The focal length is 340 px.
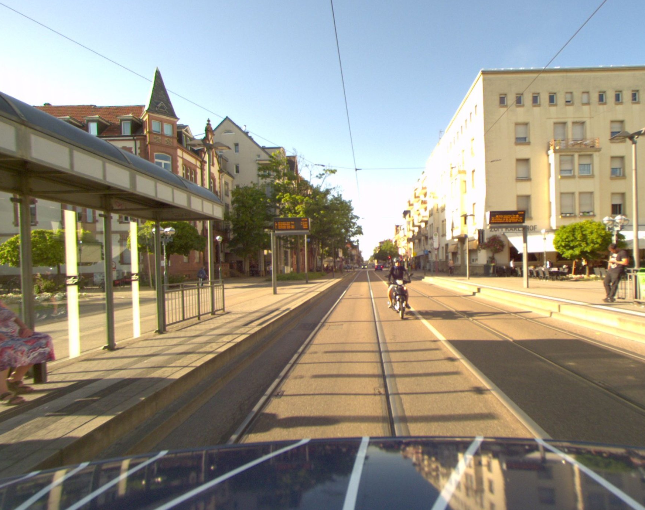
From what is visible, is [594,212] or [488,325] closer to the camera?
[488,325]

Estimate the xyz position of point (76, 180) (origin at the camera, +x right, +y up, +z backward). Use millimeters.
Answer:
(-2410, 735, -3764)

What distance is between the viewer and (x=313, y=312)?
38.3ft

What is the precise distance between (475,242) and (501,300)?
2140 cm

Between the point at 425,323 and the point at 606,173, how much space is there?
30.7 metres

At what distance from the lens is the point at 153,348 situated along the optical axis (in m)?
6.44

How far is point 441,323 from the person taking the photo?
339 inches

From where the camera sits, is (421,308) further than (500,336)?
Yes

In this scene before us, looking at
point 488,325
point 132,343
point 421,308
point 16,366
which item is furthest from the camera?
point 421,308

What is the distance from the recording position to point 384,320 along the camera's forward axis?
9.49 metres

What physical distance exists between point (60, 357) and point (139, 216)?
283 centimetres

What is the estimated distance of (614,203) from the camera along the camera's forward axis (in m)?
30.7

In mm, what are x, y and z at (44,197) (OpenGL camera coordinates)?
(-3600, 736, -5012)

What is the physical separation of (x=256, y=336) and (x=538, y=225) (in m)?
30.1

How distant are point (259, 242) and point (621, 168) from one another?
37.5 meters

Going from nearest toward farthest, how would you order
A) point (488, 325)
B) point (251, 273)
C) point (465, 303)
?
point (488, 325) < point (465, 303) < point (251, 273)

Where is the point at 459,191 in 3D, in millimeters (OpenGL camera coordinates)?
(14798, 6796, -34489)

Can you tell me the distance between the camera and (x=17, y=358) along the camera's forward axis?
381cm

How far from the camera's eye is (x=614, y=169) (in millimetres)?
30829

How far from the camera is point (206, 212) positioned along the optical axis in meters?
6.45

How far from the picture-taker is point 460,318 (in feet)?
30.8

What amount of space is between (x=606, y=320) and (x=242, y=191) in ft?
129

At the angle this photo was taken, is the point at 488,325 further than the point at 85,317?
No
